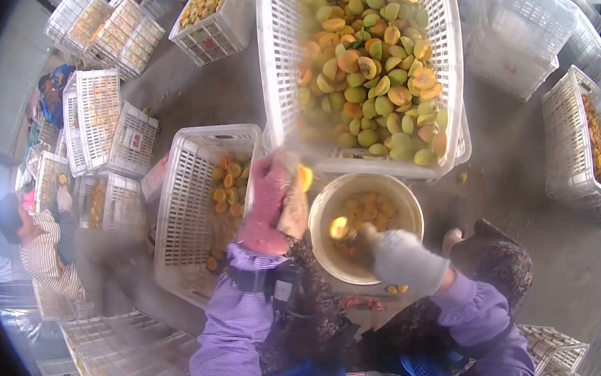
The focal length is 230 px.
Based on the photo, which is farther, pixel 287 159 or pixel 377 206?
pixel 377 206

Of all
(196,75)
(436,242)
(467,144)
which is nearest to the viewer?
(467,144)

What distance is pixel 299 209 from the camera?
0.276m

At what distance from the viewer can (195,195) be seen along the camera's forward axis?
0.772 metres

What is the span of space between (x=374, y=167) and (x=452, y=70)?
0.240 meters

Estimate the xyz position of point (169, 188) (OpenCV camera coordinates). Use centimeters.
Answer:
(-42.1, 0.5, 65.4)

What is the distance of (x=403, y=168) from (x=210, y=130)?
53.1 centimetres

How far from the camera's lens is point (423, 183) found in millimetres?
691

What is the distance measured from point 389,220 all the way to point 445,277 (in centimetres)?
41.6

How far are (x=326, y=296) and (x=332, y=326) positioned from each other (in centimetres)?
6.3

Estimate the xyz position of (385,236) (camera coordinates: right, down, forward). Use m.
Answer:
(0.115, 0.068, 0.293)

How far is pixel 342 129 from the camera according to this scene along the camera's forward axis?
0.541 meters

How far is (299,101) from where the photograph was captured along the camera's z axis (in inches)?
20.17

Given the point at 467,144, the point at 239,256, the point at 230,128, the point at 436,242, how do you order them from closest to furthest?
1. the point at 239,256
2. the point at 467,144
3. the point at 230,128
4. the point at 436,242

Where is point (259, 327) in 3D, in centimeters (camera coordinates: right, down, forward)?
(-6.4, 20.4, 29.0)

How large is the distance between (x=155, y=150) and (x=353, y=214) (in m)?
1.091

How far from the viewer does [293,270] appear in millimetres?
280

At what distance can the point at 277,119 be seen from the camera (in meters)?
0.438

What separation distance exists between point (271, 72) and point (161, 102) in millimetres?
1071

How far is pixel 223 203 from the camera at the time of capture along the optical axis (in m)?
0.792

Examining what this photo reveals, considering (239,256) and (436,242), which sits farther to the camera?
(436,242)

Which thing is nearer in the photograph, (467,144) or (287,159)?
(287,159)

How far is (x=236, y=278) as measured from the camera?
279 mm
